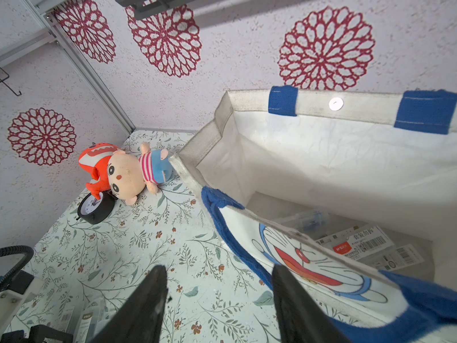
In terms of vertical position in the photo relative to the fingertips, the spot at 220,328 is further down.
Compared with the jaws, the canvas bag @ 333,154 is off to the right.
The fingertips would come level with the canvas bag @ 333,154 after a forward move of 169 mm.
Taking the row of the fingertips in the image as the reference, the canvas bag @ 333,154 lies above it.
